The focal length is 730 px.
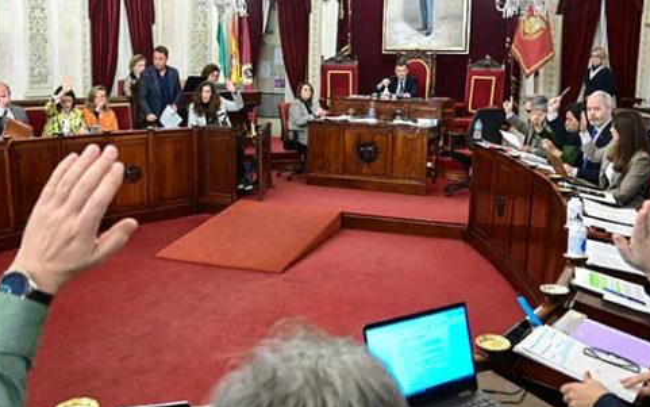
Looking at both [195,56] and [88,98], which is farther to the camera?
[195,56]

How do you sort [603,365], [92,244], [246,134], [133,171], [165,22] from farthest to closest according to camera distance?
[165,22]
[246,134]
[133,171]
[603,365]
[92,244]

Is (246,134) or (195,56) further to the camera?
(195,56)

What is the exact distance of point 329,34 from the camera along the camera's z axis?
11614 mm

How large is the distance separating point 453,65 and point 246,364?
1097 centimetres

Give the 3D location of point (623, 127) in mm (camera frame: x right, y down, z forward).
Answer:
(1870, -477, 4706)

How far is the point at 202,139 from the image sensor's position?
771 centimetres

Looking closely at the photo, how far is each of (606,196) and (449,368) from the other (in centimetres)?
296

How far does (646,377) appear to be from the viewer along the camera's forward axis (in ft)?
6.88

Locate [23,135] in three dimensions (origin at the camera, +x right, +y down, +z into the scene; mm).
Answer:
(-2787, -624, 6622)

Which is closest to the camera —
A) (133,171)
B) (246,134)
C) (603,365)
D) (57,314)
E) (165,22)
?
(603,365)

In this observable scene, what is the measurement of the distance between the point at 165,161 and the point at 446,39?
562 cm

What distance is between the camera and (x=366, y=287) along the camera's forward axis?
5.53m

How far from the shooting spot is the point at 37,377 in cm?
379

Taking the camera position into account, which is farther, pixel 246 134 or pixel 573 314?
pixel 246 134

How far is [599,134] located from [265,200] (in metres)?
3.65

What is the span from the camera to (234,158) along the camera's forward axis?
7610mm

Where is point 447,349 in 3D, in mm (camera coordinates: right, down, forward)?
(365, 435, 2222)

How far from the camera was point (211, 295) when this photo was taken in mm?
5201

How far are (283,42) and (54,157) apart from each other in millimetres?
5998

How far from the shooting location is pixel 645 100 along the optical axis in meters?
9.95

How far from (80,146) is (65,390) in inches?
137

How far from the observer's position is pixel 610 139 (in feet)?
18.5
